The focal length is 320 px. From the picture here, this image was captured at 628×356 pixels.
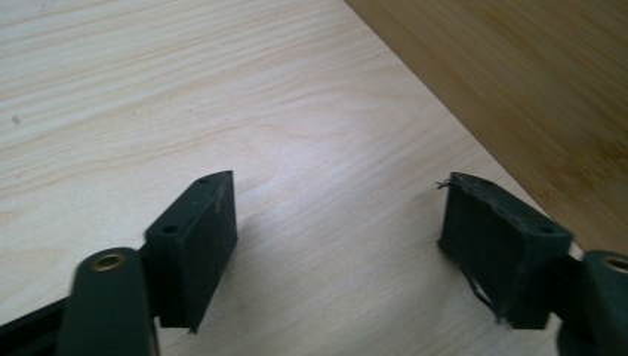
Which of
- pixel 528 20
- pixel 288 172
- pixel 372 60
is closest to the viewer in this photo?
pixel 528 20

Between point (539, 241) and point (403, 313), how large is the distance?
44 millimetres

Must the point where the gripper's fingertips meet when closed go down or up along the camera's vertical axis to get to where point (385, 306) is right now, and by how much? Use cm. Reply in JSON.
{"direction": "down", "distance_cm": 3.0}

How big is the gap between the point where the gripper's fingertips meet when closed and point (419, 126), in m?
0.044

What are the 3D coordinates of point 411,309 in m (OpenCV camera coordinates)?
(0.028, 0.038, 0.093)

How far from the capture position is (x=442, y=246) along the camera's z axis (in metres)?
0.102

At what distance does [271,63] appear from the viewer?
144 mm

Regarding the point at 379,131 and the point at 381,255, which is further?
the point at 379,131

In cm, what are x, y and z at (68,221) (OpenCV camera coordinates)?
(-8.1, 1.4, 10.5)

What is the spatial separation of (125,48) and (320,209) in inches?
4.81

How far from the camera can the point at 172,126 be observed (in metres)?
0.126

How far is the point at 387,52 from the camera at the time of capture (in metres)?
0.146

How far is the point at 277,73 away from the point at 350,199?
0.067 metres

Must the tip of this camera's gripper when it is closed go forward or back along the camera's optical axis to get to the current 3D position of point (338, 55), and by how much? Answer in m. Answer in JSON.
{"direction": "forward", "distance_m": 0.032}

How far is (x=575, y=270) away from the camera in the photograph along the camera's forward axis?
0.062 meters

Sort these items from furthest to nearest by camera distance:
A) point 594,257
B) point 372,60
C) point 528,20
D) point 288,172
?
point 372,60 > point 288,172 > point 528,20 > point 594,257

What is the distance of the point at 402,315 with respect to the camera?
92mm

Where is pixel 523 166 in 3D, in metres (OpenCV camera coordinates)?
(0.071, -0.004, 0.108)

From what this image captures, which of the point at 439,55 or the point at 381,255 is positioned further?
the point at 439,55

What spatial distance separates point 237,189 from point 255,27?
89 mm

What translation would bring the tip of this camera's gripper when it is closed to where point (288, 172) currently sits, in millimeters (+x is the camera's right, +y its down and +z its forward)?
(-19, -9, 2)

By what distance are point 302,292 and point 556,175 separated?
0.085 meters

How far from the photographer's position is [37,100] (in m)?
0.132

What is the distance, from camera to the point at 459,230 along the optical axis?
0.277 feet

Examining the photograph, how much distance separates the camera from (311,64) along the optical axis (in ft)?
0.469

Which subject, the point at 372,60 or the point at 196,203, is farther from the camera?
the point at 372,60
